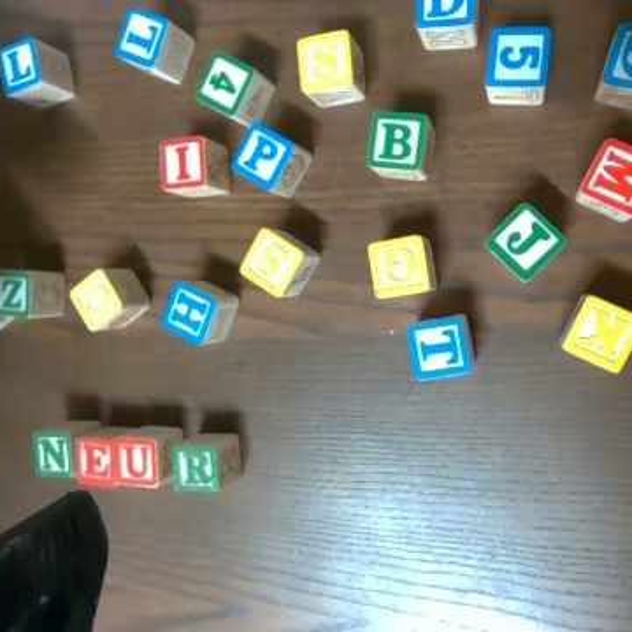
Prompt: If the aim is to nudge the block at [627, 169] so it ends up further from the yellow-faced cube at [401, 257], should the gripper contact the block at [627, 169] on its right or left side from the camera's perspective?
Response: Left

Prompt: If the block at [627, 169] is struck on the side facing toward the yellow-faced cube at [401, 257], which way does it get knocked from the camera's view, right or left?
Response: Right

